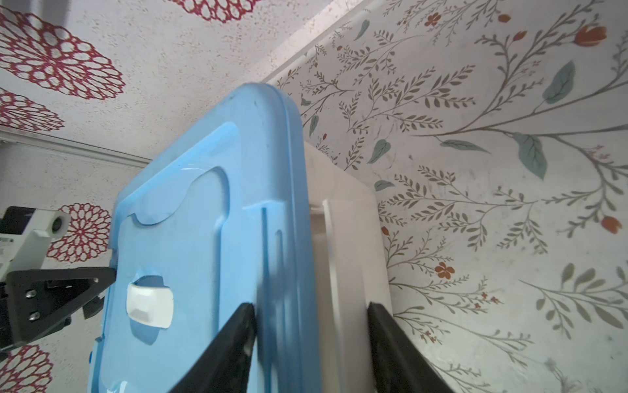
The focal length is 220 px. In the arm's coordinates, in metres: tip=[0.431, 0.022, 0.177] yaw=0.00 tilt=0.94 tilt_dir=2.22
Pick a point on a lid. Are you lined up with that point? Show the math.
Lid: at (203, 221)
Spot straight below the gripper: (309, 316)
Gap right in the image ~ -0.068 m
Gap up in the image ~ 0.041 m
Image right, in the arm's axes = (cos(yaw), sin(yaw)) = (cos(0.00), sin(0.00)) = (1.000, 0.000)
Image up, in the arm's axes = (-sin(yaw), cos(yaw)) = (0.000, 1.000)
Move = gap right * image right + gap up * image up = -0.068 * (1.000, 0.000) + 0.041 * (0.000, 1.000) = (-0.068, 0.041) m
Goal = tip + move = (0.431, 0.022) + (-0.068, 0.041) = (0.363, 0.063) m
Length of the move = sqrt((-0.068)**2 + 0.041**2) = 0.079 m
Lined up (within 0.02 m)? 0.079 >= 0.02, so no
